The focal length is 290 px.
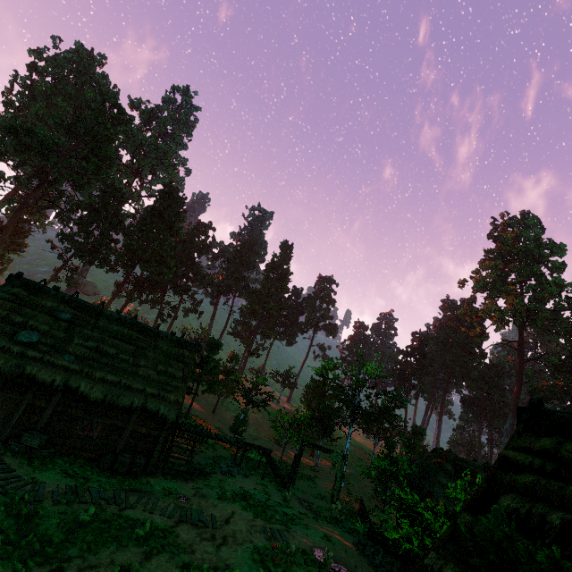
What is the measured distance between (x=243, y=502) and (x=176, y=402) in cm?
682

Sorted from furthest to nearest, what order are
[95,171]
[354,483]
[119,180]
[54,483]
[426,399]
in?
[426,399] > [119,180] > [95,171] > [354,483] > [54,483]

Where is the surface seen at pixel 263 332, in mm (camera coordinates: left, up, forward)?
(4525, -9138, 56781)

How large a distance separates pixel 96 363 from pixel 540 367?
269 feet

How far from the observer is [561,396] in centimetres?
4534

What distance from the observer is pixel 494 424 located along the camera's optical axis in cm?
5597

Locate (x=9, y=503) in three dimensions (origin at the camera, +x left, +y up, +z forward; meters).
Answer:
(9.55, -7.51, 9.88)

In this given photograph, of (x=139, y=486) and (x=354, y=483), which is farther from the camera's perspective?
(x=354, y=483)

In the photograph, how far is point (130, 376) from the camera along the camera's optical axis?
1734cm

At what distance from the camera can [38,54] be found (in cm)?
5294

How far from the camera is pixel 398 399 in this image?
3177 cm

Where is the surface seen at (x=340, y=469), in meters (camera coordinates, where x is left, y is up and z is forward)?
(-4.53, -15.39, 23.97)

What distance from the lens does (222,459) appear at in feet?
71.9

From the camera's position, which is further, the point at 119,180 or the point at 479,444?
the point at 479,444

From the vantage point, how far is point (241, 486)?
1844 cm

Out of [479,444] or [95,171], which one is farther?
[479,444]

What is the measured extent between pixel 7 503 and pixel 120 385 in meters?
6.92

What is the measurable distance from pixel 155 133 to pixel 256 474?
56749mm

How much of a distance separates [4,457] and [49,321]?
23.8 feet

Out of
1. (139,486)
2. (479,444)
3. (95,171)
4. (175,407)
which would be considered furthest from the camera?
(479,444)

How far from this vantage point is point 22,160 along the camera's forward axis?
3706 cm

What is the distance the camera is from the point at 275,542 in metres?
13.2

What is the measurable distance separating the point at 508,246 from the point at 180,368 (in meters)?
63.6
